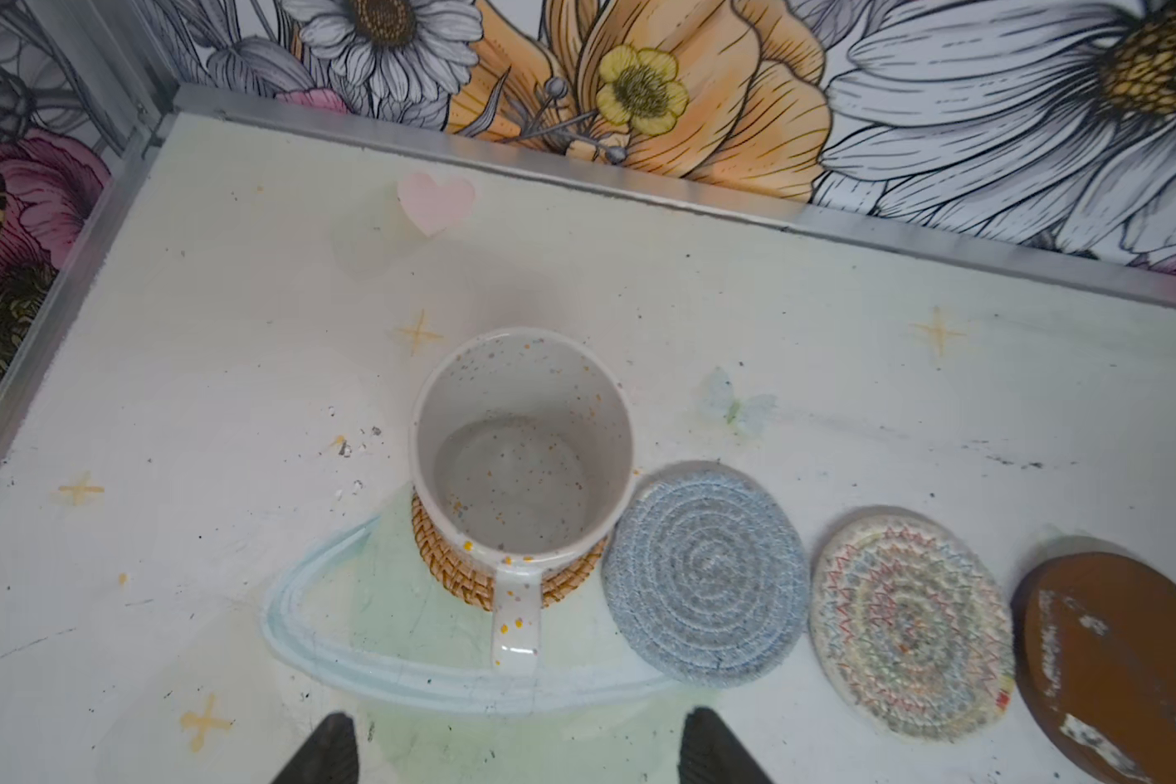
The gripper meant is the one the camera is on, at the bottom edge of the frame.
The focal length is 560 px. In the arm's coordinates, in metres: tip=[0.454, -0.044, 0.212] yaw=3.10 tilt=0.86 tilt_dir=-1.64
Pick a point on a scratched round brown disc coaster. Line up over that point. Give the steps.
Scratched round brown disc coaster: at (1134, 677)
Spot straight below the gripper: (504, 704)
Offset right in the image ≈ 0.316 m
Offset up in the image ≈ 0.009 m
Image right, in the arm's axes = (cos(yaw), sin(yaw)) = (cos(3.10), sin(3.10)) = (-0.999, 0.042)
Image up, in the arm's axes = (-sin(yaw), cos(yaw)) = (-0.042, -0.999)
Move = offset right × image right + offset up × image up = 0.316 × (-0.999, 0.042) + 0.009 × (-0.042, -0.999) = (-0.316, 0.004) m
New position = tip + move = (0.454, -0.044) + (-0.316, 0.004) = (0.138, -0.040) m
Distance to move = √((-0.316)² + 0.004²) = 0.316 m
Lined up before the move (within 0.02 m)? 0.316 ≥ 0.02, so no
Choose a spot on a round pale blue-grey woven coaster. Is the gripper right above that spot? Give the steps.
Round pale blue-grey woven coaster: at (707, 573)
Spot straight below the gripper: (504, 704)
Offset right in the image ≈ 0.107 m
Offset up in the image ≈ 0.057 m
Image right, in the arm's axes = (cos(yaw), sin(yaw)) = (cos(3.10), sin(3.10)) = (-0.999, 0.042)
Image up, in the arm's axes = (-sin(yaw), cos(yaw)) = (-0.042, -0.999)
Move = offset right × image right + offset up × image up = 0.107 × (-0.999, 0.042) + 0.057 × (-0.042, -0.999) = (-0.109, -0.052) m
New position = tip + move = (0.454, -0.044) + (-0.109, -0.052) = (0.345, -0.096) m
Distance to move = √((-0.109)² + (-0.052)²) = 0.121 m
Lined up (within 0.02 m)? 0.121 ≥ 0.02, so no
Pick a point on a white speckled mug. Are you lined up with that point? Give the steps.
White speckled mug: at (523, 457)
Spot straight below the gripper: (504, 704)
Offset right in the image ≈ 0.009 m
Offset up in the image ≈ 0.114 m
Image right, in the arm's axes = (cos(yaw), sin(yaw)) = (cos(3.10), sin(3.10)) = (-0.999, 0.042)
Image up, in the arm's axes = (-sin(yaw), cos(yaw)) = (-0.042, -0.999)
Move = offset right × image right + offset up × image up = 0.009 × (-0.999, 0.042) + 0.114 × (-0.042, -0.999) = (-0.014, -0.114) m
New position = tip + move = (0.454, -0.044) + (-0.014, -0.114) = (0.440, -0.158) m
Distance to move = √((-0.014)² + (-0.114)²) = 0.115 m
Lined up (within 0.02 m)? 0.115 ≥ 0.02, so no
